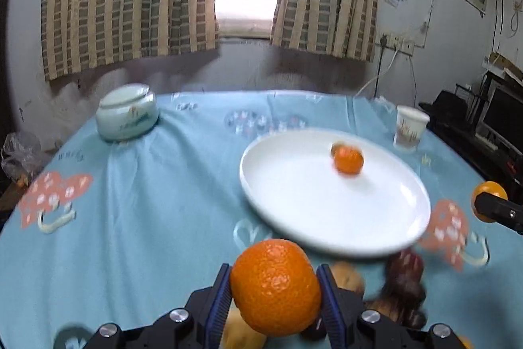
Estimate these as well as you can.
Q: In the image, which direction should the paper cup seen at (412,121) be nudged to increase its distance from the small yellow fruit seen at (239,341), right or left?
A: Right
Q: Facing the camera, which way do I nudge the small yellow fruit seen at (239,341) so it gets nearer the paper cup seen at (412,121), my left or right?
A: Left
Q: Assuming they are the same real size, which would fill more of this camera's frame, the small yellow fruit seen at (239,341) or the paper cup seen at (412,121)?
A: The small yellow fruit
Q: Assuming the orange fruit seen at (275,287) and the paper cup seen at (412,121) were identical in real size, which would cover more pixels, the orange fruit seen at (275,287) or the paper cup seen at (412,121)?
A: The orange fruit
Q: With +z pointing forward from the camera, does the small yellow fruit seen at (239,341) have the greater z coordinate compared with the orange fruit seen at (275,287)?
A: Yes
